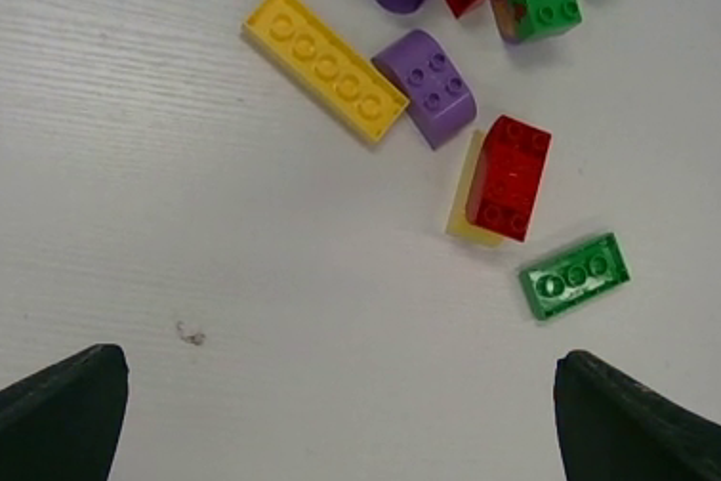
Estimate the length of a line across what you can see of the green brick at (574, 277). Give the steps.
True size ≈ 3.3 cm
Edges: (562, 250), (585, 300)
Size in the image = √((585 − 562)² + (300 − 250)²) = 55 px
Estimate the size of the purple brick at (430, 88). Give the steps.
True size ≈ 5.9 cm
Edges: (397, 40), (459, 129)
Size in the image = √((459 − 397)² + (129 − 40)²) = 108 px
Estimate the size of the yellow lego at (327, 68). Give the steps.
True size ≈ 9.3 cm
Edges: (260, 7), (390, 125)
Size in the image = √((390 − 260)² + (125 − 7)²) = 176 px
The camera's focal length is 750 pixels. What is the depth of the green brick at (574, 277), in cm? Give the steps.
Distance from the camera = focal length × true size ÷ size in the image = 750 × 3.3 ÷ 55 = 45.0 cm
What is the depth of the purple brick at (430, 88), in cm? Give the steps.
Distance from the camera = focal length × true size ÷ size in the image = 750 × 5.9 ÷ 108 = 41.0 cm
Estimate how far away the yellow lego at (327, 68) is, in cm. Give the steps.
Distance from the camera = focal length × true size ÷ size in the image = 750 × 9.3 ÷ 176 = 39.6 cm
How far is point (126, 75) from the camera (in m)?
0.39
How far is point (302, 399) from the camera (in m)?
0.40
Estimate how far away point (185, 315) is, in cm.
38.9
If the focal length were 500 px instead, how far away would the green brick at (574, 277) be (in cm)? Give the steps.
Distance from the camera = focal length × true size ÷ size in the image = 500 × 3.3 ÷ 55 = 30.0 cm
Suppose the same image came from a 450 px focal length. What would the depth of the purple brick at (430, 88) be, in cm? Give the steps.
Distance from the camera = focal length × true size ÷ size in the image = 450 × 5.9 ÷ 108 = 24.6 cm
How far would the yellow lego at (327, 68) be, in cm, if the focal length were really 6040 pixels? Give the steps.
Distance from the camera = focal length × true size ÷ size in the image = 6040 × 9.3 ÷ 176 = 319.2 cm
